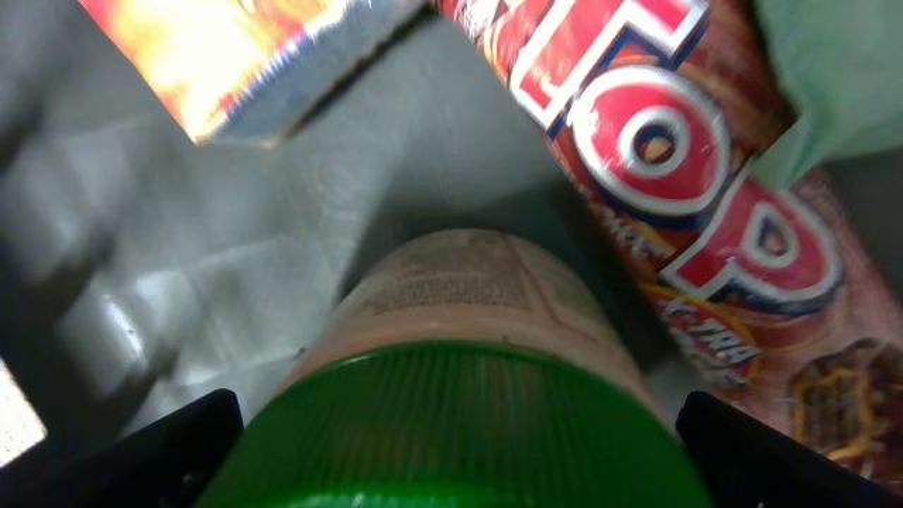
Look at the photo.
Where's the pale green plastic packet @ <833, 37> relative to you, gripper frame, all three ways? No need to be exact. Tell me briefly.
About 3 inches to the right, 3 inches up and 1 inch forward.
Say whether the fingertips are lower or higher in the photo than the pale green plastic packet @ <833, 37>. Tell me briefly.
In the photo, the fingertips appear lower than the pale green plastic packet @ <833, 37>.
